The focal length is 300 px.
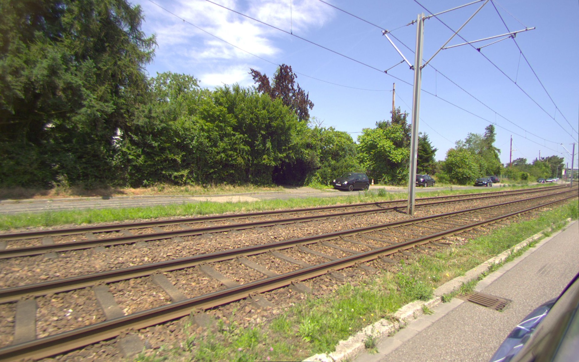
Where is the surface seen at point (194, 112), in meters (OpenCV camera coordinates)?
(-5.91, -4.08, 19.42)

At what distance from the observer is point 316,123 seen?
90.2 feet

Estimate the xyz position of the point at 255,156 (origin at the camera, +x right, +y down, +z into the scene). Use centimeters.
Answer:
(-210, -143, 2073)

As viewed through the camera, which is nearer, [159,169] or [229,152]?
[159,169]

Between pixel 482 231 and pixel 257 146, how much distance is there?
47.0 ft

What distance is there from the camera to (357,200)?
1495 cm

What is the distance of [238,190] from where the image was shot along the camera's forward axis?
19130 mm

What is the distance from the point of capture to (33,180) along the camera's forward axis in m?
13.3

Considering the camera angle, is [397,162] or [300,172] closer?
[300,172]

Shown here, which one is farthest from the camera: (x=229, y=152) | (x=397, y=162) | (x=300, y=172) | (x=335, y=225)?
(x=397, y=162)

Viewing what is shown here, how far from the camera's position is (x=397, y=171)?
3243 cm

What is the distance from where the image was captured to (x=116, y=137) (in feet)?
53.9

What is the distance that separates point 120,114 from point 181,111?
197 inches

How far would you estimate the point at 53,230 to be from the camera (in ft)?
21.1

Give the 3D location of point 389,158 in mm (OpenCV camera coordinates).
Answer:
(11486, -2026, 33047)

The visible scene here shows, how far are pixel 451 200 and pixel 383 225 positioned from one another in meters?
10.3

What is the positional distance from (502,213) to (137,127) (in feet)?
58.0

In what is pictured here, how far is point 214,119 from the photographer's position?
63.2 feet

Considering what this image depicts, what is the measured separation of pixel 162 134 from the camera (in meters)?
16.2

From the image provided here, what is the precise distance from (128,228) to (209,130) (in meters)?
11.7

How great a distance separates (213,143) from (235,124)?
2035 millimetres

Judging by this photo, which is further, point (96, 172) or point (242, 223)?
point (96, 172)

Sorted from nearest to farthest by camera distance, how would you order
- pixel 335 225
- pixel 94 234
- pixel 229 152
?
1. pixel 94 234
2. pixel 335 225
3. pixel 229 152
